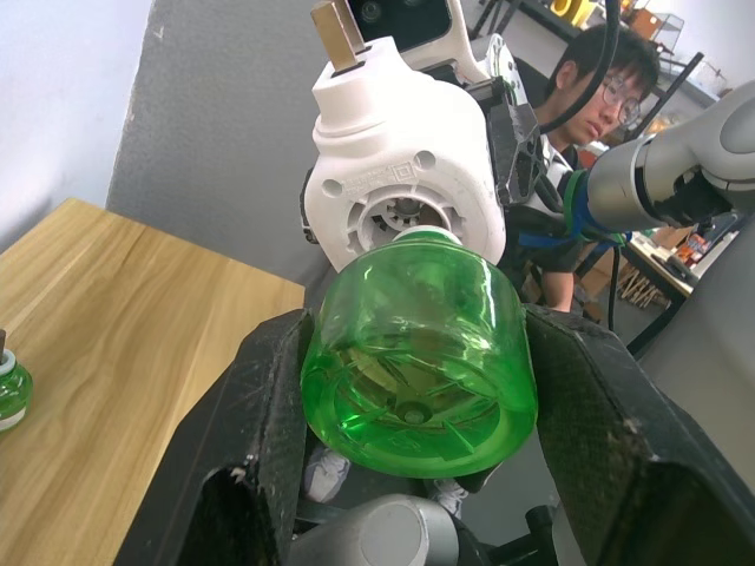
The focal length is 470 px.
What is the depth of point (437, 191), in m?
0.116
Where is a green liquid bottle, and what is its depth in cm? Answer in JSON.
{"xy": [418, 382], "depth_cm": 8.4}
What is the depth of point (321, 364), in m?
0.084
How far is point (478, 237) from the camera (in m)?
0.122
